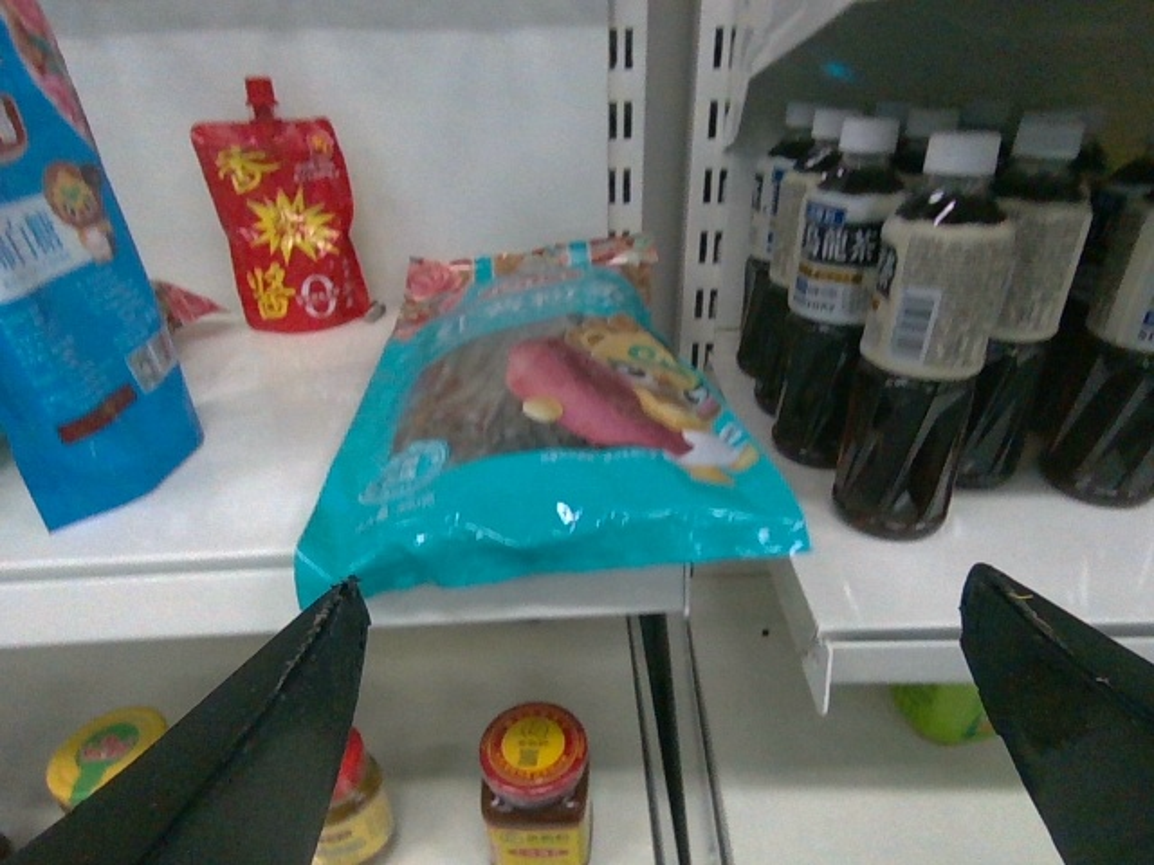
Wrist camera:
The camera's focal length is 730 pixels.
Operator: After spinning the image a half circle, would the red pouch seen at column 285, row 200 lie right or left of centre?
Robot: Right.
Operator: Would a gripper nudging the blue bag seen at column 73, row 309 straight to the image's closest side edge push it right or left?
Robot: Left.
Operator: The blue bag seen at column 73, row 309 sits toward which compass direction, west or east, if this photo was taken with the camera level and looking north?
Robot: West.
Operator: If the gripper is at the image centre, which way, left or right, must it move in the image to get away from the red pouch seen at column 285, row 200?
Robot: Right.
